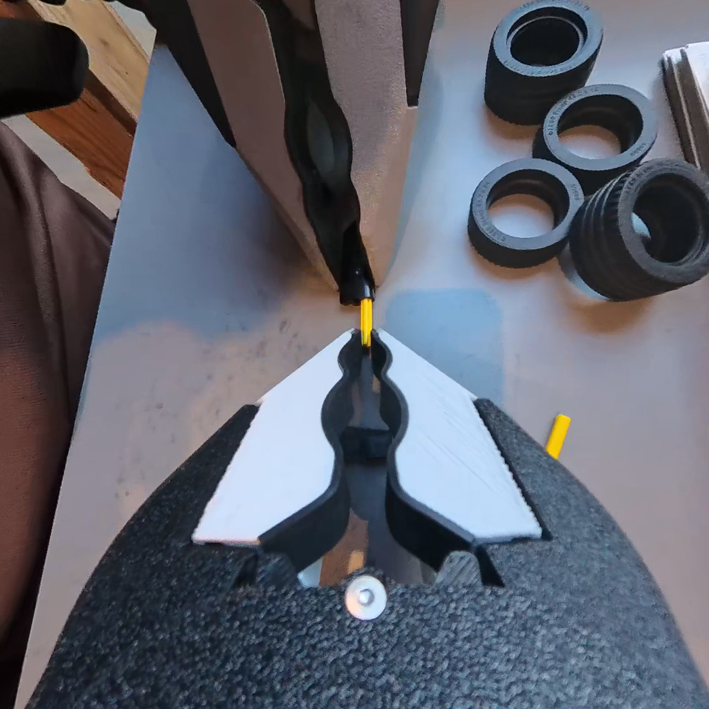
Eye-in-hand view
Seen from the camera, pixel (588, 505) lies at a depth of 0.066 metres.
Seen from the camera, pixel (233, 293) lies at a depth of 0.177 metres.
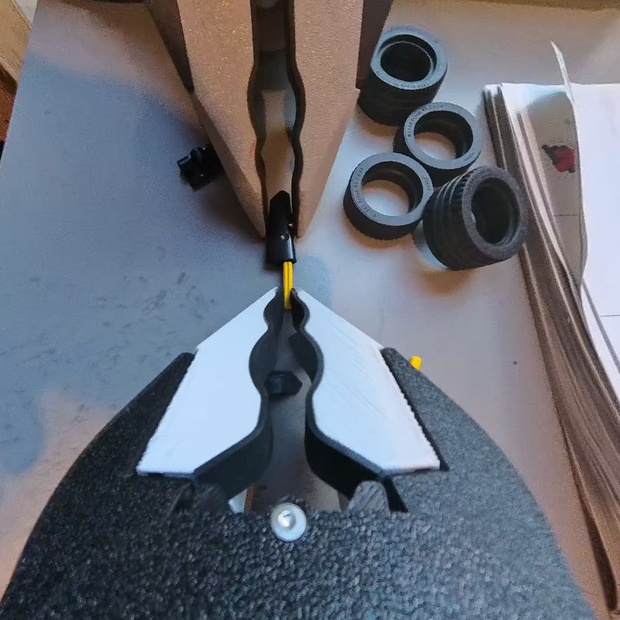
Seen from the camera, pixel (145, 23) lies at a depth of 0.191 metres.
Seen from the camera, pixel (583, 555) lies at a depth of 0.136 metres.
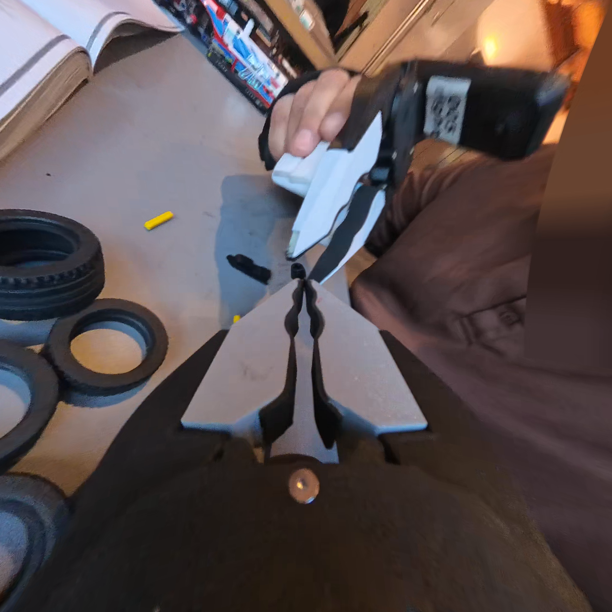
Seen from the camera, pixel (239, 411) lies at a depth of 0.067 metres.
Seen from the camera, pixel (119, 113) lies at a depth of 0.192 metres.
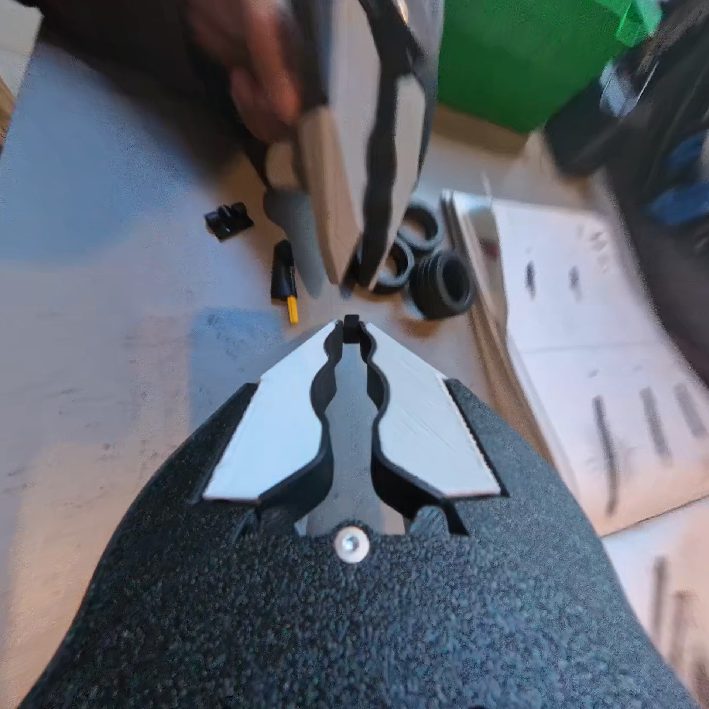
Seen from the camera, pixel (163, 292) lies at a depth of 0.160 metres.
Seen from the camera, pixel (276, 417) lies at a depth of 0.082 metres.
